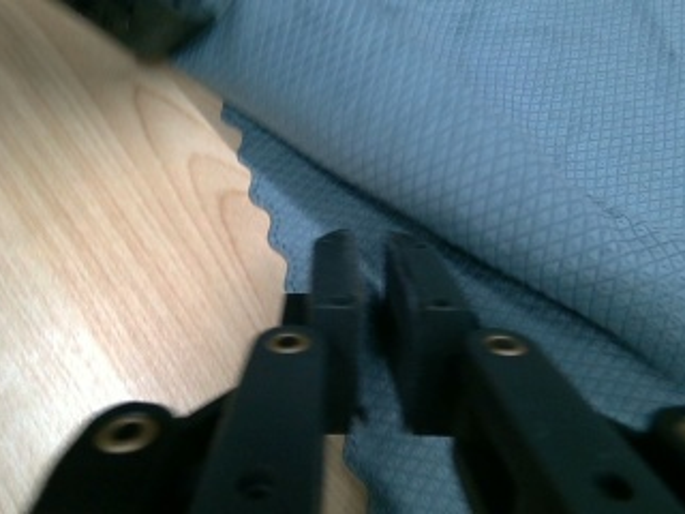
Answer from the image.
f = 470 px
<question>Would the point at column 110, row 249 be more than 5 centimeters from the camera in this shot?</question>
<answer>Yes.</answer>
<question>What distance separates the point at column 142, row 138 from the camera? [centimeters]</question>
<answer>13.0 centimeters.</answer>
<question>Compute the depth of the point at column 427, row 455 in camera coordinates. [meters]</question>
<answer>0.084 meters.</answer>
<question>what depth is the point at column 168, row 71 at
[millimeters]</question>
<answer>140 millimeters.</answer>
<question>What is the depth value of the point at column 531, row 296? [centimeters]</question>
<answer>10.1 centimeters.</answer>
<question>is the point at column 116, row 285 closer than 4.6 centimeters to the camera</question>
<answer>No.</answer>
